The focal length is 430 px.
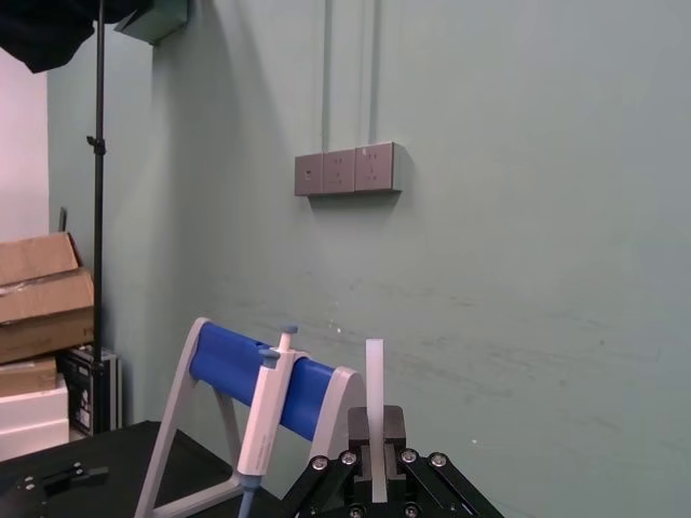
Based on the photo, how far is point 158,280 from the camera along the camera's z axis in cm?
145.0

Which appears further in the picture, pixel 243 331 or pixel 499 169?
pixel 243 331

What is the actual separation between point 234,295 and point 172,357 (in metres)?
0.430

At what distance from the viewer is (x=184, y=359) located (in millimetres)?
566

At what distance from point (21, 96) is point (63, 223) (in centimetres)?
73.3

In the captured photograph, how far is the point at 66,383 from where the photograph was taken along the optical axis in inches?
65.83

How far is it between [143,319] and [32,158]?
56.46 inches

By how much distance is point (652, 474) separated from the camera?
1.823 ft

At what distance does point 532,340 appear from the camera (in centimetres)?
65.2

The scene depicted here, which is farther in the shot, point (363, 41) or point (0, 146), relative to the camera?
point (0, 146)

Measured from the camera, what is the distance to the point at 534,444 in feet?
2.139

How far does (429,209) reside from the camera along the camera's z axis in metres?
0.765

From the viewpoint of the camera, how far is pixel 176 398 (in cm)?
55.2

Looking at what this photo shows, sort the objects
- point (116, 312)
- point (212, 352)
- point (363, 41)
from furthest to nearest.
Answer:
point (116, 312)
point (363, 41)
point (212, 352)

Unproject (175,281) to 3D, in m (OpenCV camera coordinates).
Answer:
(-0.563, 0.050, 1.371)

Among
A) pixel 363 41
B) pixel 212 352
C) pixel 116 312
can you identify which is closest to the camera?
pixel 212 352

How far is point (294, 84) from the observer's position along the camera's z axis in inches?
38.89

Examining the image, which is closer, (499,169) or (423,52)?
(499,169)

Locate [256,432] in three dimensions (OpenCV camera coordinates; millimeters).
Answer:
(-89, 159, 404)

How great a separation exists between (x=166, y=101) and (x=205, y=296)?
66.8cm

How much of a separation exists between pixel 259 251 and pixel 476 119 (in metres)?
0.616

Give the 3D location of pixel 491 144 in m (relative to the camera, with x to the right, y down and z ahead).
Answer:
(0.231, -0.198, 0.689)

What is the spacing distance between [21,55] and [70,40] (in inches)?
4.61
